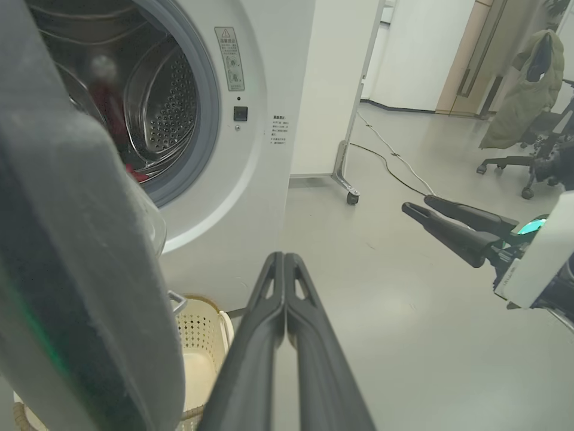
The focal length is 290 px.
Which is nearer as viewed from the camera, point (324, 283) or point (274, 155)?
point (274, 155)

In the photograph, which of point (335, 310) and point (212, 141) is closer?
point (212, 141)

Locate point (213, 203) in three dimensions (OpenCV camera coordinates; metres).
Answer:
(-0.128, -0.020, 0.513)

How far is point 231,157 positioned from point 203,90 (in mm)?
110

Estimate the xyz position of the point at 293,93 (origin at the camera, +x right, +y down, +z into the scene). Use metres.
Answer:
(0.010, -0.186, 0.454)

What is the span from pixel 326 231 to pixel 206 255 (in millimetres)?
678

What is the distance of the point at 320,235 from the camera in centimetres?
113.6

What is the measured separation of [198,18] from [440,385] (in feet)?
3.014

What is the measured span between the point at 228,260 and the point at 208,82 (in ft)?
1.121

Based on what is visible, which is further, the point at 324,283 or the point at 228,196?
the point at 324,283

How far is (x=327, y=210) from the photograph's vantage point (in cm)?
133.0

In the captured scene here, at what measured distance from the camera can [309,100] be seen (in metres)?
1.149

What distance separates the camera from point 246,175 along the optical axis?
1.636 ft

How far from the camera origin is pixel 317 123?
1.216 meters

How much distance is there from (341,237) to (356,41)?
2.381 ft

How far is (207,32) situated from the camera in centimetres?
38.2

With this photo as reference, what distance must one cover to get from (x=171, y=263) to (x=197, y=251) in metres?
0.054

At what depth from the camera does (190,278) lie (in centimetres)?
59.1

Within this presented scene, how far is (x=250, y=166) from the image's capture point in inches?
19.41

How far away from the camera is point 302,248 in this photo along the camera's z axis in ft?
3.387

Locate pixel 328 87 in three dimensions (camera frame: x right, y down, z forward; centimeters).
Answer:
(16.2, -49.2, 114.2)
